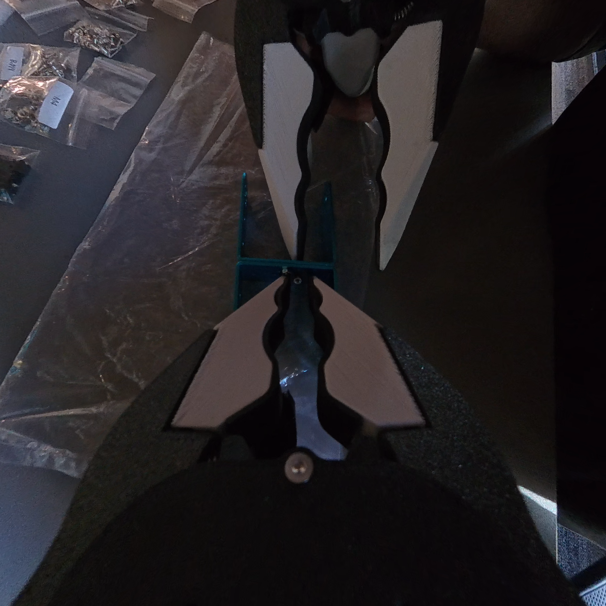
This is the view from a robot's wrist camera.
How far away does the surface at (241, 51) sit from the point where this was shot?

114 mm.

Who is nearer to the camera, the surface at (157, 189) or the surface at (427, 73)?

The surface at (427, 73).

Need depth of the surface at (285, 36) from the camera.

109 mm.

Depth-wise, the surface at (397, 211) or the surface at (474, 171): which comes first?

The surface at (397, 211).

What depth does the camera see the surface at (506, 260) at?

197 mm.

Taking depth into account, what's the distance between the surface at (427, 73) and the surface at (157, 189)?

162 mm.

